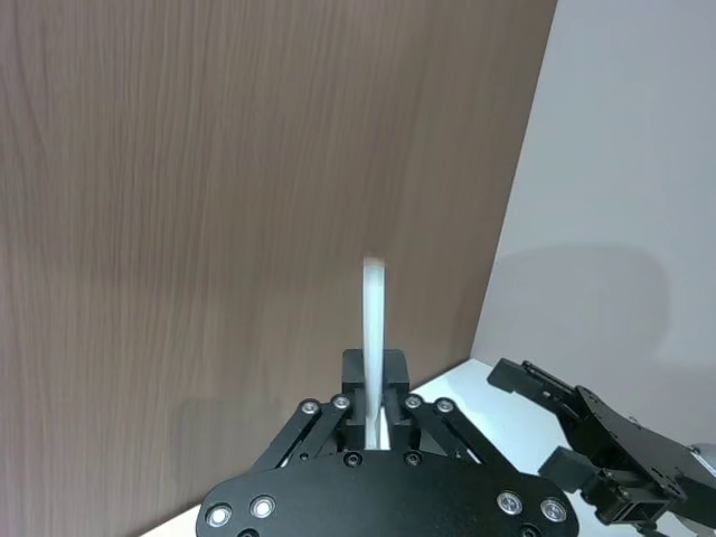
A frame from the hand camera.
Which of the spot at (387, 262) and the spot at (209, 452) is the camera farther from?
spot at (387, 262)
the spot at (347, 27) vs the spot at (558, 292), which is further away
spot at (558, 292)
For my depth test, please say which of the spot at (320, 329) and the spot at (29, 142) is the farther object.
spot at (320, 329)
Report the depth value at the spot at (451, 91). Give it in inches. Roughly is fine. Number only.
19
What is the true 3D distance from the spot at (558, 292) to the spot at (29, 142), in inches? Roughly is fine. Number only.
26
